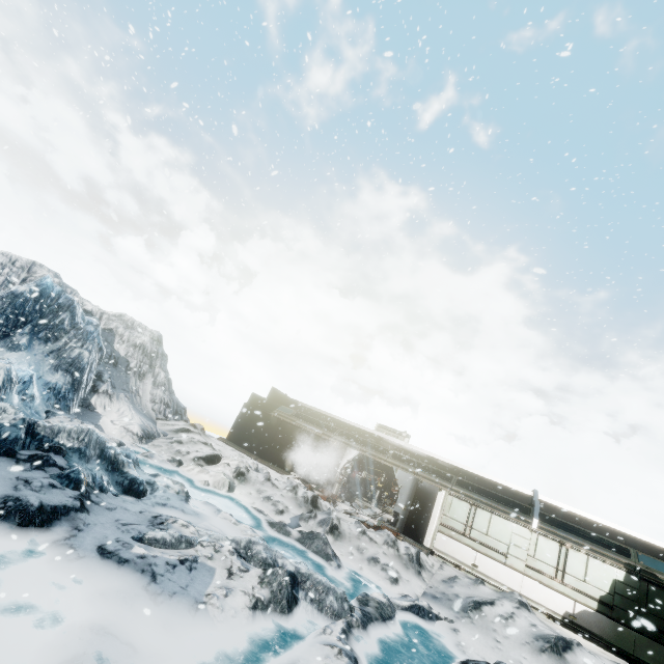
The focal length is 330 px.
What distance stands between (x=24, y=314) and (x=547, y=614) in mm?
25948

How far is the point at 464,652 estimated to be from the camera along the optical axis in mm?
8812

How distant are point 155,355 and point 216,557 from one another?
18.0 meters

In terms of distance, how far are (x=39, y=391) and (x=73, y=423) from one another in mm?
2208

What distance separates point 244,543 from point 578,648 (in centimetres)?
1085

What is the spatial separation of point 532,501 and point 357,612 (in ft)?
43.8

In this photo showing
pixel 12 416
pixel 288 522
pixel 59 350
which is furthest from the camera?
pixel 59 350

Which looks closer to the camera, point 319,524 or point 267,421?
point 319,524

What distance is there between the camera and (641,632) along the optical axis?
39.5ft

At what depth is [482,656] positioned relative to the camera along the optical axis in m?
9.05

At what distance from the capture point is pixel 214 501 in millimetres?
12977

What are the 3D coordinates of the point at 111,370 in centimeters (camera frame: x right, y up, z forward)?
(-1252, -221, 1886)

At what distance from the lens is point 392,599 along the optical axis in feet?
33.1

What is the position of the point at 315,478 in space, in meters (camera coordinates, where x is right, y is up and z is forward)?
(-0.94, -8.60, 19.45)

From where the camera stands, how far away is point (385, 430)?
24812 mm

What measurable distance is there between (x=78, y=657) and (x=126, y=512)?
4.21m

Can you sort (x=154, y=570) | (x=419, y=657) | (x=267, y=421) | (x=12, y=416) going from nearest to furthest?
(x=154, y=570) < (x=12, y=416) < (x=419, y=657) < (x=267, y=421)

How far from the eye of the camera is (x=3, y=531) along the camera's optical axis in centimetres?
530

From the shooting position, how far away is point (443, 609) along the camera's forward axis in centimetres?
1084

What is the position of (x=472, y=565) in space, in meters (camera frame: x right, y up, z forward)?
(6.23, -10.37, 14.72)

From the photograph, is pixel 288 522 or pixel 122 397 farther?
pixel 122 397

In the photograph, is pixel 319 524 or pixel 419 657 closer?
pixel 419 657

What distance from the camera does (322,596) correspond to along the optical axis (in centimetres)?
768
